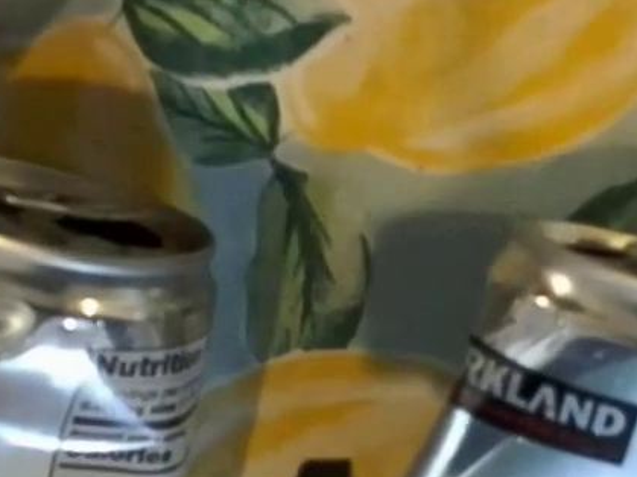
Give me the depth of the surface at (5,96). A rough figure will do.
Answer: About 21 centimeters
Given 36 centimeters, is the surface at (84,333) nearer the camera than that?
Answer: Yes
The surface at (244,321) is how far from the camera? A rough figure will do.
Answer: About 21 centimeters
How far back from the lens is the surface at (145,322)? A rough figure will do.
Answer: About 17 centimeters
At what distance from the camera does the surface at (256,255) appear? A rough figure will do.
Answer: About 21 centimeters
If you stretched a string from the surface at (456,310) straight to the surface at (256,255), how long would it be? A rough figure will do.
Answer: About 4 centimeters
